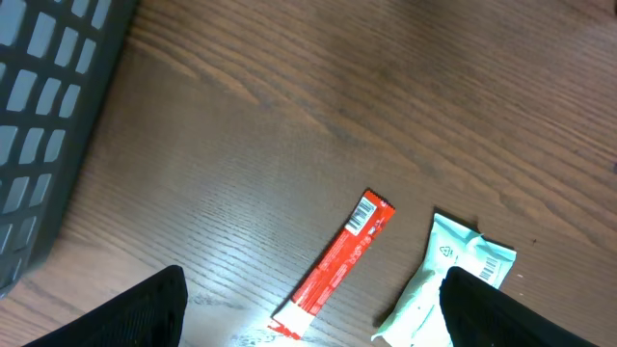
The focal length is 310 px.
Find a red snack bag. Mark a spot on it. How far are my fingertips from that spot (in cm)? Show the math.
Where the fingertips would meet: pixel (307, 285), depth ≈ 9.5 cm
Red snack bag: pixel (373, 212), depth ≈ 28.4 cm
Ahead = object depth − fingertip depth = 28.4 − 9.5 = 18.9 cm
Right of the fingertips ≈ 5.8 cm
Down from the fingertips ≈ 0.1 cm
Total distance = √(ahead² + right² + down²) = √(18.9² + 5.8² + 0.1²) = 19.8 cm
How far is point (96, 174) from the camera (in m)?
0.291
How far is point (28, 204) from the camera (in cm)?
23.4
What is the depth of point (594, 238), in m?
0.292
